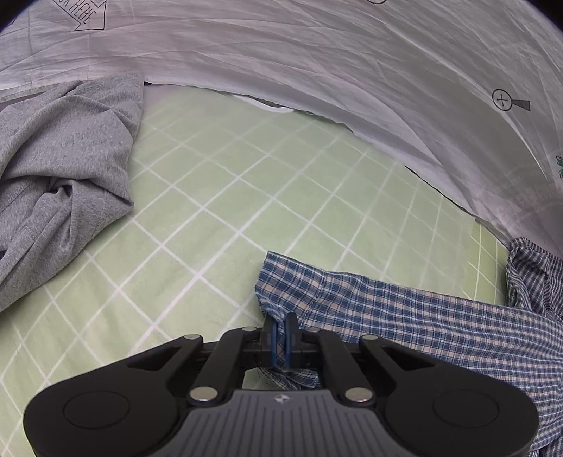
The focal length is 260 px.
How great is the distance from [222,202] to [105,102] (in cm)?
19.8

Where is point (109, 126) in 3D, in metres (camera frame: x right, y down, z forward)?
(-0.148, -0.111, 0.173)

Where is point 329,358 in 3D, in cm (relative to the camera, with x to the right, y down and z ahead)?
(1.6, 3.4, 7.9)

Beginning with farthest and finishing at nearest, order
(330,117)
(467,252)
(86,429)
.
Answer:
1. (330,117)
2. (467,252)
3. (86,429)

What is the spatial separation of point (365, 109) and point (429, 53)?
0.115 meters

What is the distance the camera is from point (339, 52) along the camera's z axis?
239mm

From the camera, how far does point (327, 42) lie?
234 millimetres

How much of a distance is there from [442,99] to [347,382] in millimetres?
325

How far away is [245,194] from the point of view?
21.8 cm

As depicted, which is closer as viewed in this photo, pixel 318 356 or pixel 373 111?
pixel 318 356

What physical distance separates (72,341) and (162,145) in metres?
0.196

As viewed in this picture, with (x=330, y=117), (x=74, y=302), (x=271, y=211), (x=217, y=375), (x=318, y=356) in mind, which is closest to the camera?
(x=217, y=375)

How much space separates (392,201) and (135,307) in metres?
0.252

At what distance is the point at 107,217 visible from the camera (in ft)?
0.535

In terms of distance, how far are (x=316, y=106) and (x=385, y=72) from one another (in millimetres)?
99

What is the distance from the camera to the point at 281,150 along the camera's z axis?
0.833 ft

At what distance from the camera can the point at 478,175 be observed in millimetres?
271

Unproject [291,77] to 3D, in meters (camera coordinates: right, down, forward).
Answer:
(0.014, -0.220, 0.275)

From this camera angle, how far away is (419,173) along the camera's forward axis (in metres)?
0.293

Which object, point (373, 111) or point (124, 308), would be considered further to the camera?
point (373, 111)

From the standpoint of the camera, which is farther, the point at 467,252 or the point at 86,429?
the point at 467,252

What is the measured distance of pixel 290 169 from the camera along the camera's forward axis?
0.243m

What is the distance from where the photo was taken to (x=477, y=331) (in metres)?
0.189
